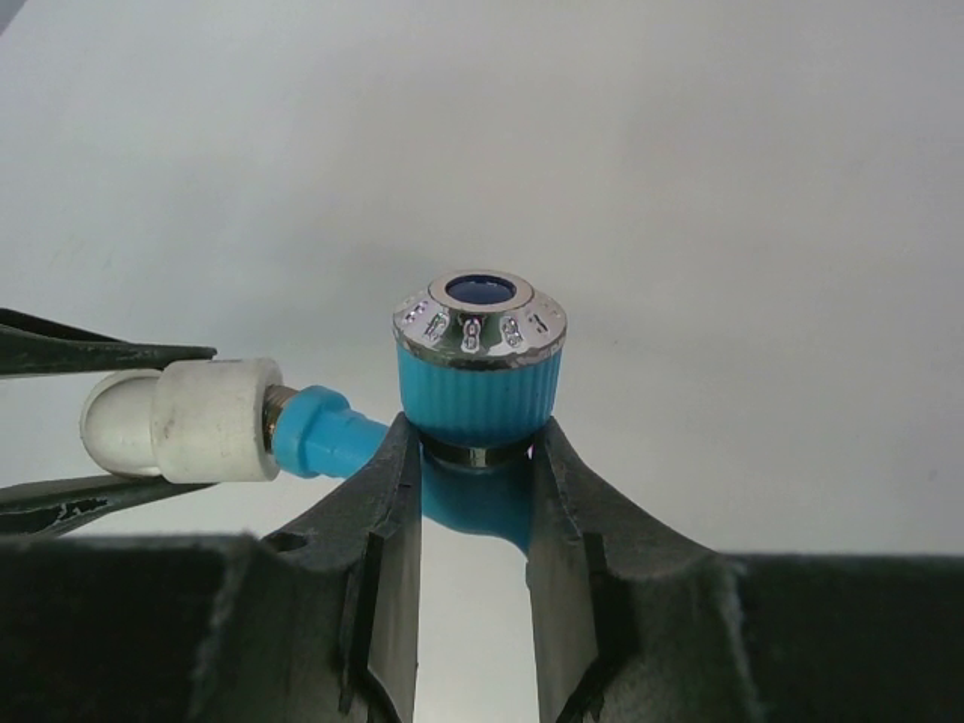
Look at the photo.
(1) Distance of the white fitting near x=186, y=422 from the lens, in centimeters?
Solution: 16.3 centimeters
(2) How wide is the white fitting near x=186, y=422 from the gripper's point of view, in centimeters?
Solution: 3.5 centimeters
